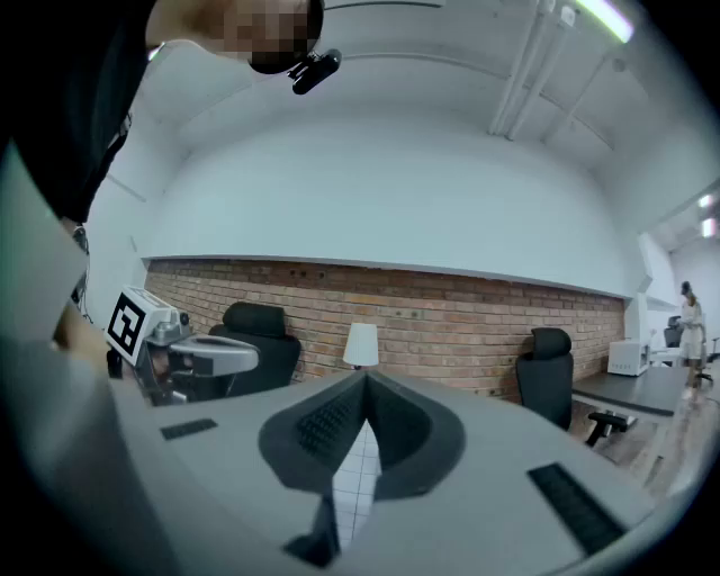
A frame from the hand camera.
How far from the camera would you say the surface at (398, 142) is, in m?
The surface at (398, 142) sits about 1.012 m away.
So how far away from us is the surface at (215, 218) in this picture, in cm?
Roughly 96.7 cm.
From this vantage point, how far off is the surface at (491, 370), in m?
Its depth is about 0.773 m.
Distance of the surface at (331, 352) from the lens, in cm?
I'd estimate 86.9 cm.
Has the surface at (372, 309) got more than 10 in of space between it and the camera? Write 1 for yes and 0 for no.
1
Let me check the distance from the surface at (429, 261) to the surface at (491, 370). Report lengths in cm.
Close to 71.8 cm.
